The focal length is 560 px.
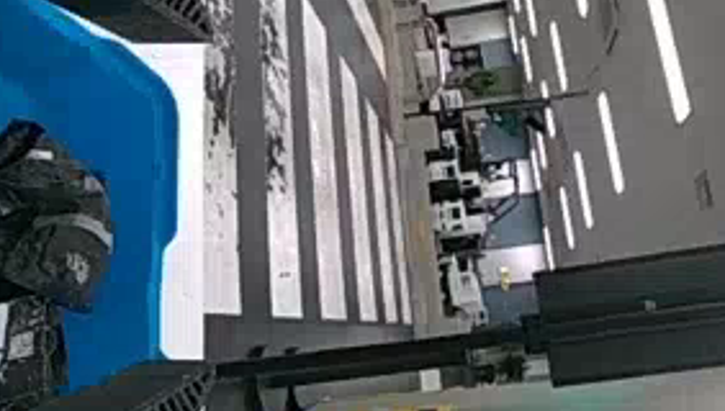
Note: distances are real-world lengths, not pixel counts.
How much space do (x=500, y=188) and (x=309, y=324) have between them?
712.1 centimetres

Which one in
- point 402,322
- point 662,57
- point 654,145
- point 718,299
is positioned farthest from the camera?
point 402,322

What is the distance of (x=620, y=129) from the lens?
235.04 inches

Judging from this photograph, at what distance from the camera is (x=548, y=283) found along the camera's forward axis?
163.8 cm

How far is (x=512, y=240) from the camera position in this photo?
9747 millimetres

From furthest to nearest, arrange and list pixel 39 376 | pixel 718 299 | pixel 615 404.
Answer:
pixel 615 404 → pixel 718 299 → pixel 39 376

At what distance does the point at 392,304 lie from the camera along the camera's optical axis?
5560mm

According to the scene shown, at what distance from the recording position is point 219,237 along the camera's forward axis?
230.1cm

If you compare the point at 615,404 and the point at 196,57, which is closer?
the point at 196,57

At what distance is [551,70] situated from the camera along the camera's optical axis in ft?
25.918

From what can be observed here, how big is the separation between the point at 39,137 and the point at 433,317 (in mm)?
7169

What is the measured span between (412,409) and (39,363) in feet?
7.136

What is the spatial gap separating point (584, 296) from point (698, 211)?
3.320 metres

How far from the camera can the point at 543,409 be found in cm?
215.6

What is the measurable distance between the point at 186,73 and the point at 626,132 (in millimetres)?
6003

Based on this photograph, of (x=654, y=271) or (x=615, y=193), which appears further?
(x=615, y=193)

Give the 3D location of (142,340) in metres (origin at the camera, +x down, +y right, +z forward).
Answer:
(0.091, -0.147, 0.392)

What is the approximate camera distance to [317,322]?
3.317m

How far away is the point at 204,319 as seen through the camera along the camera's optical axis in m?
2.098

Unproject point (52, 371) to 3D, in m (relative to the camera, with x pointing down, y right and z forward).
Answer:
(0.096, -0.177, 0.340)

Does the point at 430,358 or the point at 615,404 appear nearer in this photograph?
the point at 430,358

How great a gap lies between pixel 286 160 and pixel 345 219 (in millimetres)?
1146

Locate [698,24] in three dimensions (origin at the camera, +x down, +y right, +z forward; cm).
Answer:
(-129.4, 239.1, 372.6)
